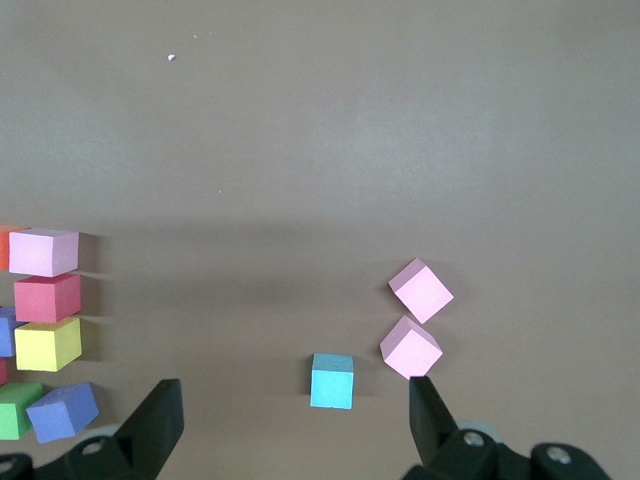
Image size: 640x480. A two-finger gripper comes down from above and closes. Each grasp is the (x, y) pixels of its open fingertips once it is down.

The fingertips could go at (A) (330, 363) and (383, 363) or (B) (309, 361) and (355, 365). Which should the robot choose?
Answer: B

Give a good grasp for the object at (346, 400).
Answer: [[305, 377], [357, 380]]

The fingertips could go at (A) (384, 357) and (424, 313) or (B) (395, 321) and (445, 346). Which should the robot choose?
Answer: B

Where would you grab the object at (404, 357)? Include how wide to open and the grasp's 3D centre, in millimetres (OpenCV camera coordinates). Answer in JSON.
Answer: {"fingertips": [[393, 371], [433, 329]], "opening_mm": 90, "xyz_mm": [137, 164, 583]}

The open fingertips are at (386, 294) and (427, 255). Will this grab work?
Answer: Yes

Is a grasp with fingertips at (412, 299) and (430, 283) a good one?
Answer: No

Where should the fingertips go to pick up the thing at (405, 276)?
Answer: [[398, 306], [439, 271]]

